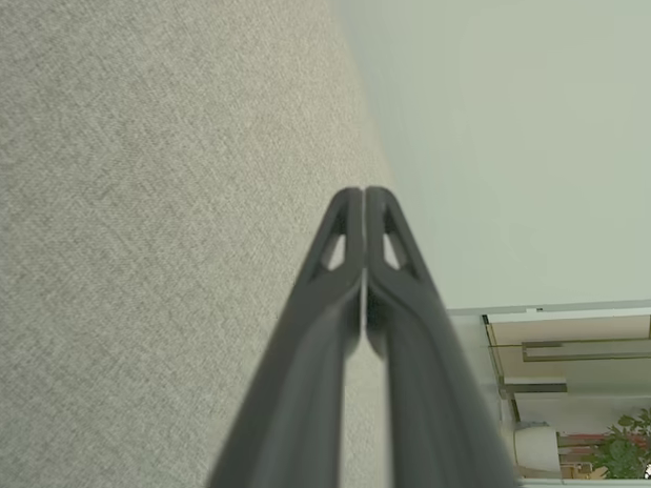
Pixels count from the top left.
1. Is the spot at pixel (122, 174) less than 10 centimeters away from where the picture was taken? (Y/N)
N
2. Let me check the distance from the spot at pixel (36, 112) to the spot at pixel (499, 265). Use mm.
approx 960 millimeters
